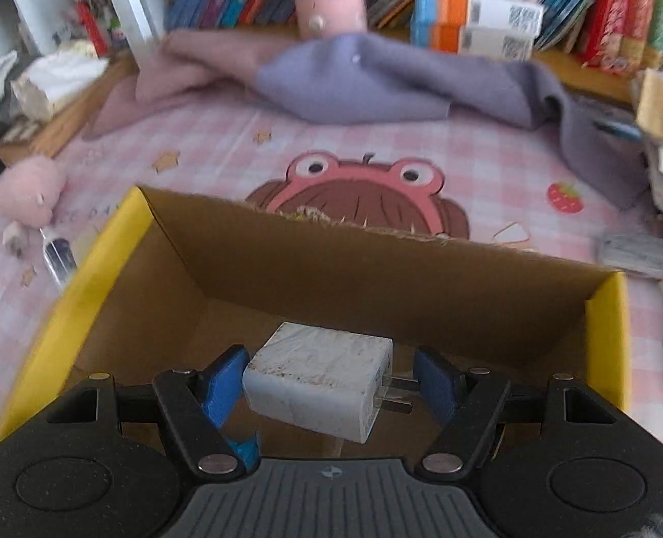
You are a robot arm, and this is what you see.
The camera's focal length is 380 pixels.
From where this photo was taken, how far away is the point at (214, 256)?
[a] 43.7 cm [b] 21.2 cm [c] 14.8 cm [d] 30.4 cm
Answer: [b]
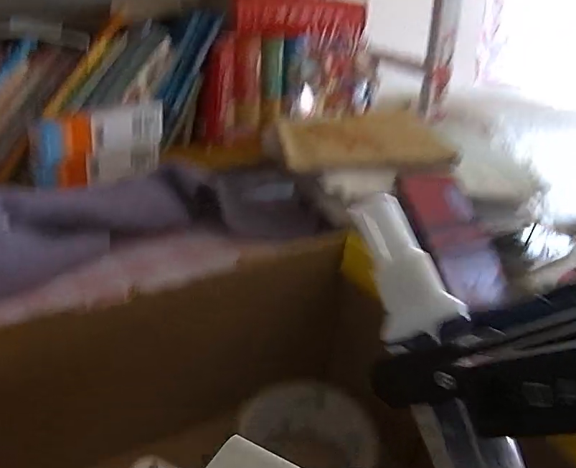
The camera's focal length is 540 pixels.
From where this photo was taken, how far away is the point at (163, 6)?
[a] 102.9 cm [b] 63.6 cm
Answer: [b]
